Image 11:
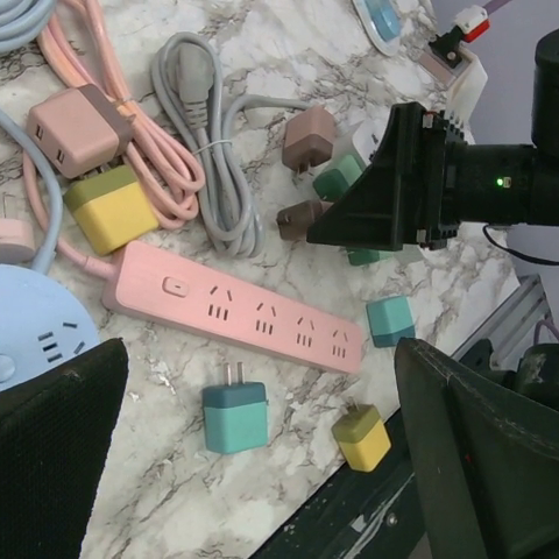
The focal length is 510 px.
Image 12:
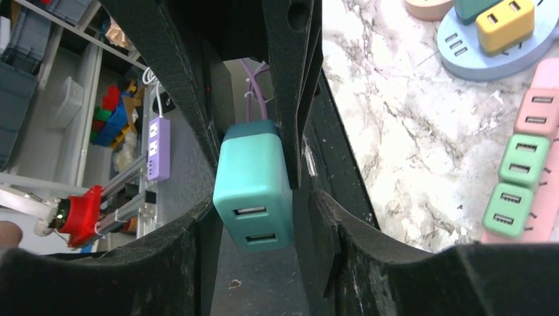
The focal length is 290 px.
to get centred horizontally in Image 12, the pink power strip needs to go left.
